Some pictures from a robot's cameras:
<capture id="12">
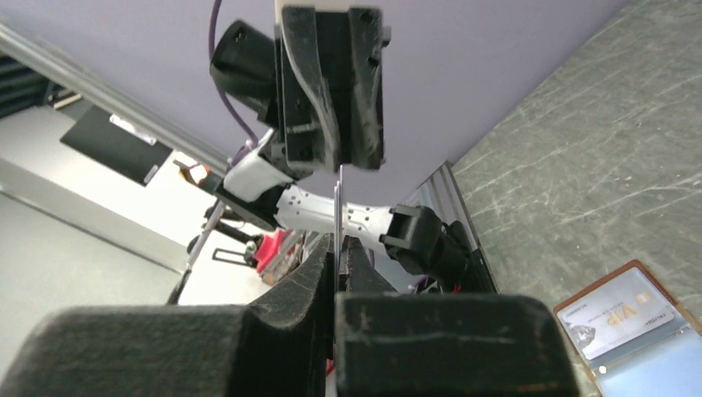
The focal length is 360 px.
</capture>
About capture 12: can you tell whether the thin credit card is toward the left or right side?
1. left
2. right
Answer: 2
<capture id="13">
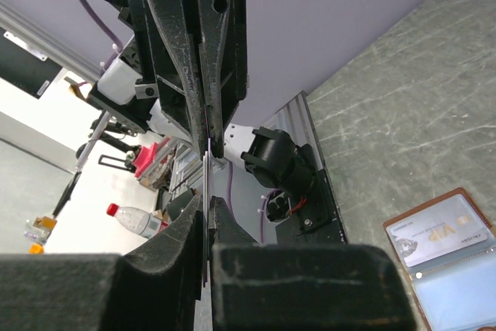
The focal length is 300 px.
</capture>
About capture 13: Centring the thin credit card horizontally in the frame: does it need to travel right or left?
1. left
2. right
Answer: 1
